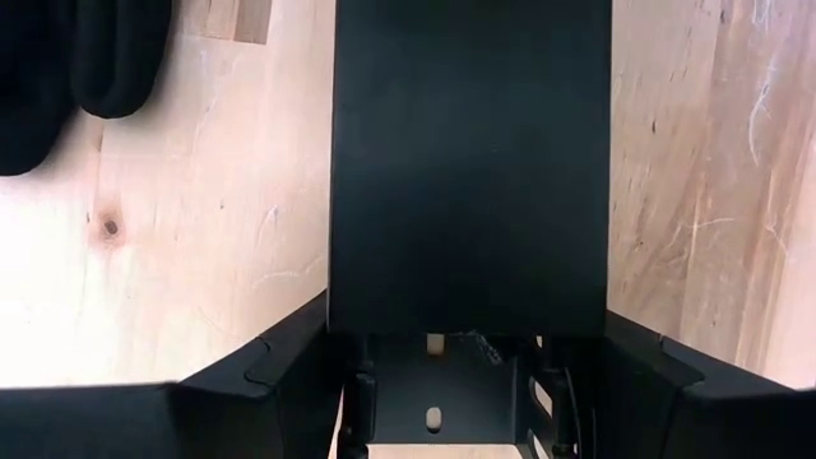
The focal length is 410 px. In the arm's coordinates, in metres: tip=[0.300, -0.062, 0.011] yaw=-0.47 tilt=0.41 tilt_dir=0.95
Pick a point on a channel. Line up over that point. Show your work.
Channel: at (472, 166)
Going straight down, the gripper lands at: (449, 305)
Error right in the picture ≈ 0.000 m
Error up in the picture ≈ 0.029 m
Picture right, in the arm's axes = (cos(yaw), sin(yaw)) = (cos(-0.47), sin(-0.47)) = (0.892, -0.453)
Picture up, in the arm's axes = (-sin(yaw), cos(yaw)) = (0.453, 0.892)
Move = error right × picture right + error up × picture up = 0.000 × (0.892, -0.453) + 0.029 × (0.453, 0.892) = (0.013, 0.026) m
Target = tip + move = (0.300, -0.062) + (0.013, 0.026) = (0.313, -0.036) m
Distance to move = √(0.013² + 0.026²) = 0.029 m
Lined up before moving (within 0.02 m)? 0.029 ≥ 0.02, so no
